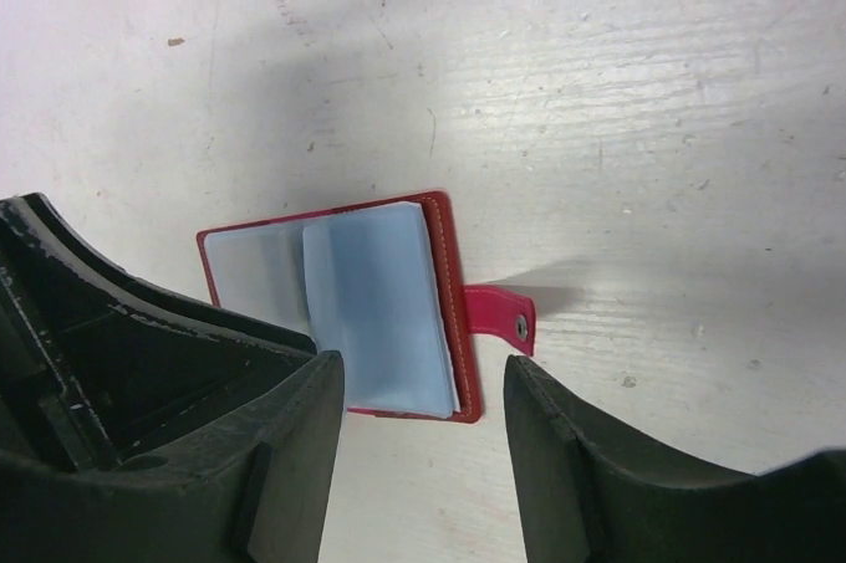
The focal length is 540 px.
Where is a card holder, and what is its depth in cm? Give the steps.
Position in the image: (342, 274)
Edge pixels: (354, 206), (389, 415)
Span in pixels = √((389 − 354)² + (415 − 206)²) = 212 px
Physical span ≈ 10.2 cm
Depth = focal length × physical span ÷ span in pixels = 540 × 10.2 ÷ 212 = 26.0 cm
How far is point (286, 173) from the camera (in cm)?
26.5
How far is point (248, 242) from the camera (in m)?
0.289
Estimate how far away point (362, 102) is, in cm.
23.4
